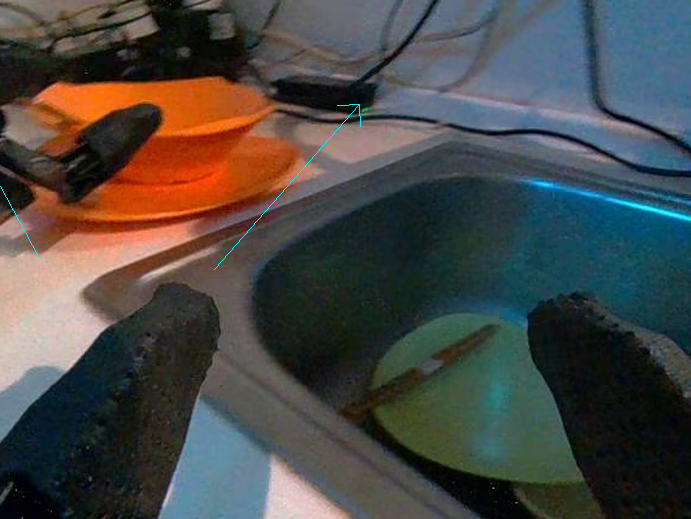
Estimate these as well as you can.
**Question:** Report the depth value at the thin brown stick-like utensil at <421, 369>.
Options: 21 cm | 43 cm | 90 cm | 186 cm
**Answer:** 43 cm

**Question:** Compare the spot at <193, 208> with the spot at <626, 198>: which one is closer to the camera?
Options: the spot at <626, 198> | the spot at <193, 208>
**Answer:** the spot at <193, 208>

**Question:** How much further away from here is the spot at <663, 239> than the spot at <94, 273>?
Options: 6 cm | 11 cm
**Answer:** 11 cm

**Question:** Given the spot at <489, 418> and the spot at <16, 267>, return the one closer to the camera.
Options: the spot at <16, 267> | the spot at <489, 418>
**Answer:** the spot at <16, 267>

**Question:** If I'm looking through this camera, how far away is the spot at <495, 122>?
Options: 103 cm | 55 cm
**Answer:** 55 cm

